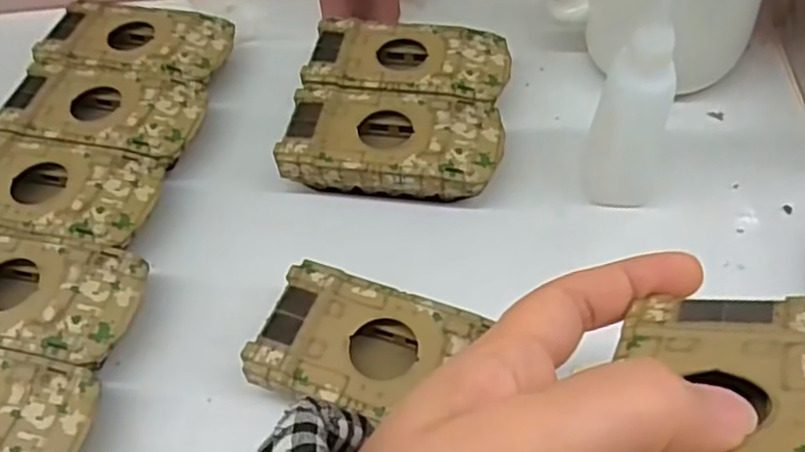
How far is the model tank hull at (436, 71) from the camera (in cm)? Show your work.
Opposite edges: (314, 48), (510, 67)
Real size ~ 9.8 cm
Size in pixels = sqrt((510 - 314)**2 + (67 - 48)**2) = 197 px
Focal length ~ 710 px
Distance = focal length * real size / size in pixels = 710 * 9.8 / 197 = 35.3 cm
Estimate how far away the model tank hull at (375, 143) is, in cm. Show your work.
Opposite edges: (285, 133), (504, 152)
Real size ~ 10.1 cm
Size in pixels = sqrt((504 - 285)**2 + (152 - 133)**2) = 220 px
Distance = focal length * real size / size in pixels = 710 * 10.1 / 220 = 32.6 cm
